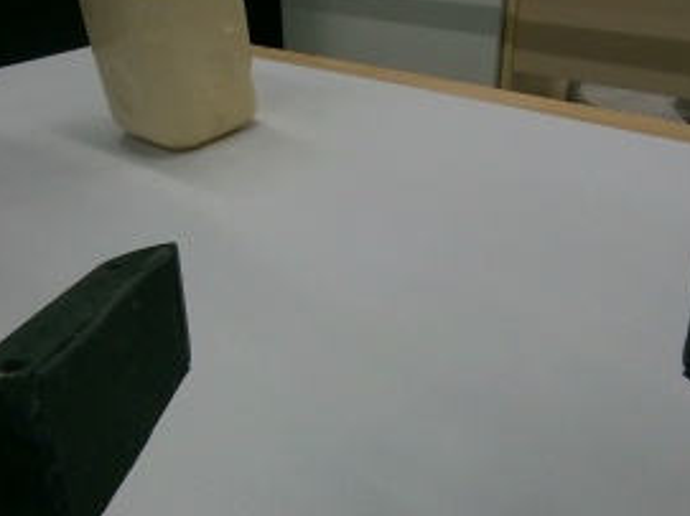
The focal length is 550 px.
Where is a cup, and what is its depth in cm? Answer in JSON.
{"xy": [169, 49], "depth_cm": 32.6}
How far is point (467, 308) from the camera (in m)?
0.230
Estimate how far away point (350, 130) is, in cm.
39.4
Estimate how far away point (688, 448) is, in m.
0.173
